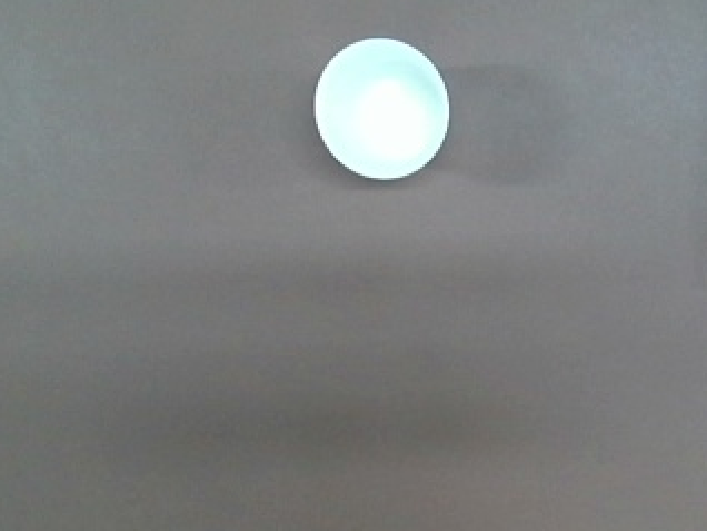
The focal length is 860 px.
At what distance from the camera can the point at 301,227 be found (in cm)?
59.7

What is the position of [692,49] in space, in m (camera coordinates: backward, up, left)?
(-0.526, 0.135, -0.211)

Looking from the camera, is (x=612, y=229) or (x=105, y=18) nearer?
(x=612, y=229)

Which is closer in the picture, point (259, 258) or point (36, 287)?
point (259, 258)

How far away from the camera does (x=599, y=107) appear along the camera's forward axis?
544 mm

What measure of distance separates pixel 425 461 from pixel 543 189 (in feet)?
0.670

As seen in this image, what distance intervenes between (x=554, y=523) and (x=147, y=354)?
1.020 feet

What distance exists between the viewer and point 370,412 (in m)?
0.601

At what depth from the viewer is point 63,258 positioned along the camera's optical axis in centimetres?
63.8

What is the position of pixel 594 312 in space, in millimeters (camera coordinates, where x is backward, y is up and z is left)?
(-558, -31, -160)

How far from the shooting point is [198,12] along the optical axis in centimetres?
59.6

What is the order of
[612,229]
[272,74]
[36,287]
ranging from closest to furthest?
[612,229], [272,74], [36,287]

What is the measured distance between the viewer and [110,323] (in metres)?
0.636

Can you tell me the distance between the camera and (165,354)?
0.630 metres

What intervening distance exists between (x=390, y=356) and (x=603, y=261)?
15.9 cm

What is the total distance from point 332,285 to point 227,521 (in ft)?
0.634

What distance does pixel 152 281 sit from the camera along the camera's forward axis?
24.61 inches

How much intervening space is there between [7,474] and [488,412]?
361mm

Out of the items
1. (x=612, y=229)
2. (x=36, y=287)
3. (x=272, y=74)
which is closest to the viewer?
(x=612, y=229)

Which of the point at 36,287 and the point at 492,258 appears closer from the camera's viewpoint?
the point at 492,258

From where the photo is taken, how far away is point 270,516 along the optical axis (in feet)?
2.057

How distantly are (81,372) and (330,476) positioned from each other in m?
0.192

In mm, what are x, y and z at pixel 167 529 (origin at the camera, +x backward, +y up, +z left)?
(-646, -196, 136)
